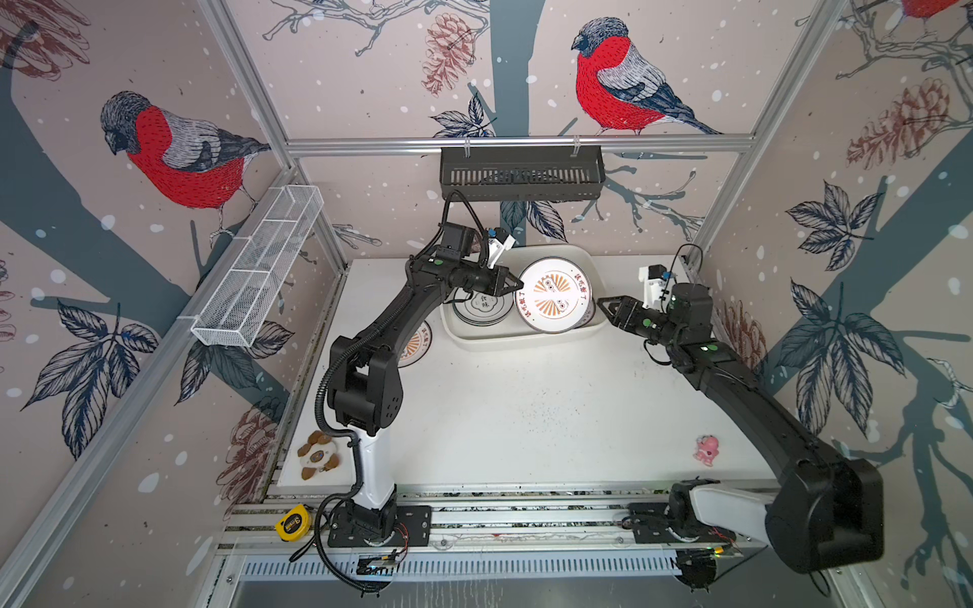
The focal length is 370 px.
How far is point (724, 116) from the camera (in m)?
0.90
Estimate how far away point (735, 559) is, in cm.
70.3
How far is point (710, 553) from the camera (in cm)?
71.3
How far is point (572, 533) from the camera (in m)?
0.74
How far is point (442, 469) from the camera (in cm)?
84.0
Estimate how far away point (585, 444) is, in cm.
85.7
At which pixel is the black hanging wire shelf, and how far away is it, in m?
(497, 173), 1.080 m
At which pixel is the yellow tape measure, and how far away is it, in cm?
(294, 525), 73.6 cm
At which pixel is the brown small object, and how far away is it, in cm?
(317, 454), 81.6 cm
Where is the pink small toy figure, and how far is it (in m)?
(708, 445), 0.833 m
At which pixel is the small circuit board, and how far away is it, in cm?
(378, 566), 72.8 cm
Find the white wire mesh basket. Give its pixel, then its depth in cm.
(233, 313), 71.6 cm
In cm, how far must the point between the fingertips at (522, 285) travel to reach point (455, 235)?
22.0
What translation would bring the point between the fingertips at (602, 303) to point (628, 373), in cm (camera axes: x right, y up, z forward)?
10.9, -18.8, 15.0
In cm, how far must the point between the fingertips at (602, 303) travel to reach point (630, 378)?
27.1
